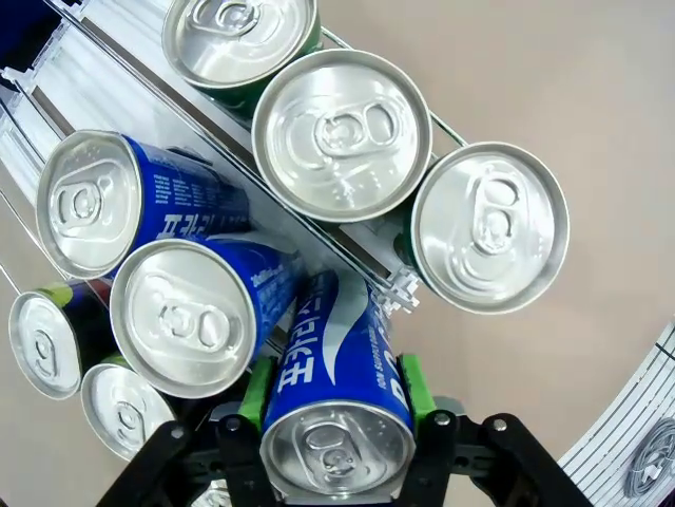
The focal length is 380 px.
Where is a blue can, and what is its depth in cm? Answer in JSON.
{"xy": [334, 395], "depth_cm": 10.0}
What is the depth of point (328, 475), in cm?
10.4
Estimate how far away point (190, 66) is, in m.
0.11
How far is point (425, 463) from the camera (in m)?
0.09
